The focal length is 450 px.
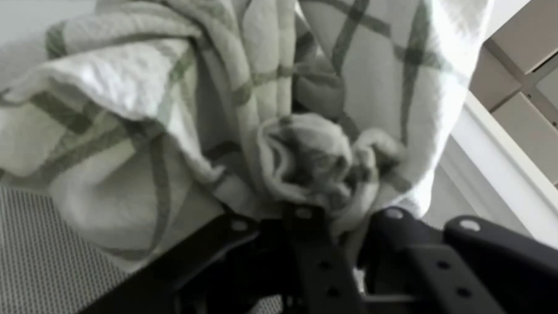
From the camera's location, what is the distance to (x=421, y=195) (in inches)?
5.58

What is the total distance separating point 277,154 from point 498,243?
6.1cm

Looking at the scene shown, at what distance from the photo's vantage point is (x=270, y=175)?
13.3 cm

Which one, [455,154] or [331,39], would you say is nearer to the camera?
[331,39]

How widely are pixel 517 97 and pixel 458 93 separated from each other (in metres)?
0.777

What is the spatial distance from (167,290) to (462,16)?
11.2cm

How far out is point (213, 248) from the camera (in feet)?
0.359

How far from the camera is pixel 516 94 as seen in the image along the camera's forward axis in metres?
0.824

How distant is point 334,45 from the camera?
0.142m

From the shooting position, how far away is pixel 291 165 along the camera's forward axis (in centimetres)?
13.4

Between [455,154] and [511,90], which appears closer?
[455,154]

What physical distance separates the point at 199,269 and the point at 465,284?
0.182 ft

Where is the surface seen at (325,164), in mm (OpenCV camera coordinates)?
(13, 2, 130)

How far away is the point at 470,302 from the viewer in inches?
3.52

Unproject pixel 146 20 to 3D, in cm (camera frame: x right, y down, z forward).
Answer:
(-3.8, -3.9, 12.6)

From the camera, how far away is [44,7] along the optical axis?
21.4cm

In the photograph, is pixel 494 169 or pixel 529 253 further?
pixel 494 169
